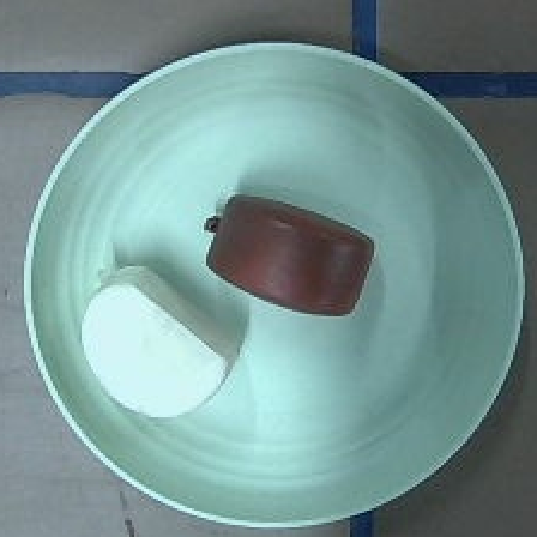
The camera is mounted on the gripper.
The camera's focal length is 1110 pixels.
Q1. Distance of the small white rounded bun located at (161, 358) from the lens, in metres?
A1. Somewhere near 0.436 m.

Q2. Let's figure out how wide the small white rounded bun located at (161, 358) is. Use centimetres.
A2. The small white rounded bun located at (161, 358): about 6.0 cm.

